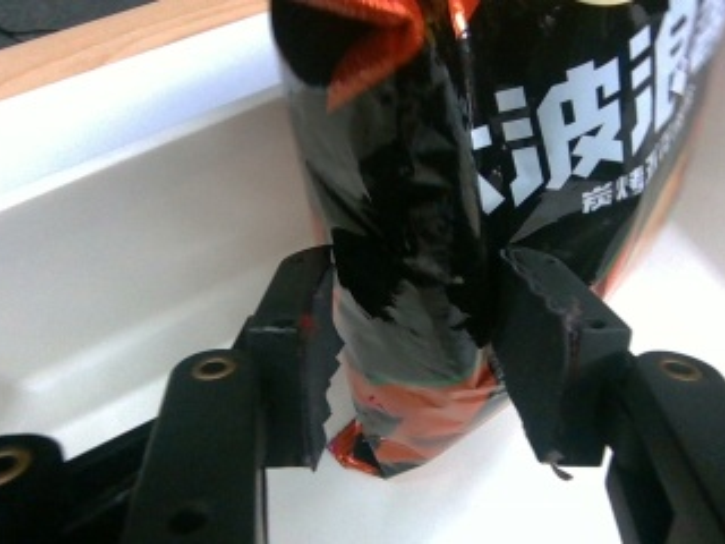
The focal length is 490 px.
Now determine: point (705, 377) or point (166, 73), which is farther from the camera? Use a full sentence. Comparing point (705, 377) with point (166, 73), the object at greater depth is point (166, 73).
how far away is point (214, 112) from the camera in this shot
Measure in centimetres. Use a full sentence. The distance from the camera to point (214, 112) is 12.9 centimeters.
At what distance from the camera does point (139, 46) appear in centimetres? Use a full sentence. The depth of point (139, 46) is 26.7 centimeters.
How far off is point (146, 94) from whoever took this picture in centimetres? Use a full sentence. Point (146, 94) is at a depth of 23.9 centimeters.
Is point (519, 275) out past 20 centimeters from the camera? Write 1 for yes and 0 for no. 0
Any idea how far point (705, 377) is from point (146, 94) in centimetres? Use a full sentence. Taking depth into account, point (705, 377) and point (146, 94) are 25.0 centimeters apart.
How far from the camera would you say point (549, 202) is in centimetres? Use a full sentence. The z-distance from the camera to point (549, 202) is 9.9 centimeters.
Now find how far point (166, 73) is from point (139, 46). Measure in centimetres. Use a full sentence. Point (139, 46) and point (166, 73) are 4.1 centimeters apart.
